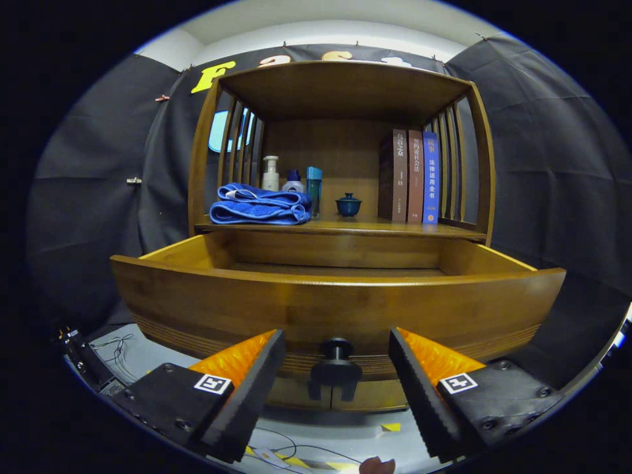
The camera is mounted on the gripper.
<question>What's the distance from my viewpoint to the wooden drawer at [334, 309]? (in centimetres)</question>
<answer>15</answer>
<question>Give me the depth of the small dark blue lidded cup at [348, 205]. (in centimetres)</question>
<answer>54</answer>
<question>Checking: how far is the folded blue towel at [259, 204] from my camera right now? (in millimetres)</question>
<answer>366</answer>
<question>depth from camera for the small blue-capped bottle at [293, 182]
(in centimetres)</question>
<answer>55</answer>
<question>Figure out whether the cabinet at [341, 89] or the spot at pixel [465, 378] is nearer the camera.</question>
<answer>spot at pixel [465, 378]</answer>
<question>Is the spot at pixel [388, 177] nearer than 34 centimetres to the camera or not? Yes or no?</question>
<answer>no</answer>
